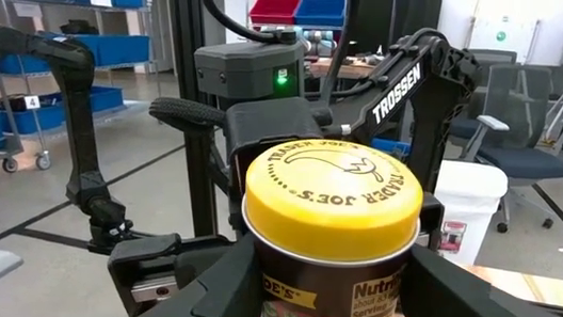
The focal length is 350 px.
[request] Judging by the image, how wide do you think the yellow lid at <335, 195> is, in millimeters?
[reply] 43
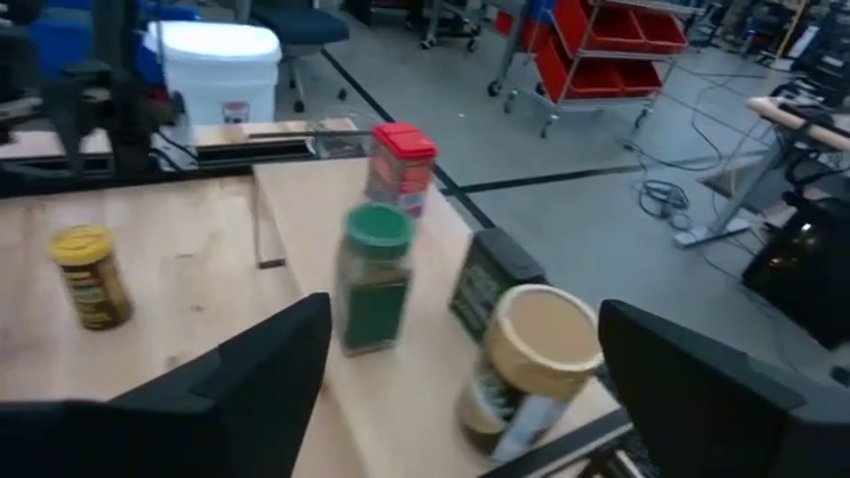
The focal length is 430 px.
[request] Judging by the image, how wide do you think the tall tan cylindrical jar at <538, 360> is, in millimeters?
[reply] 53
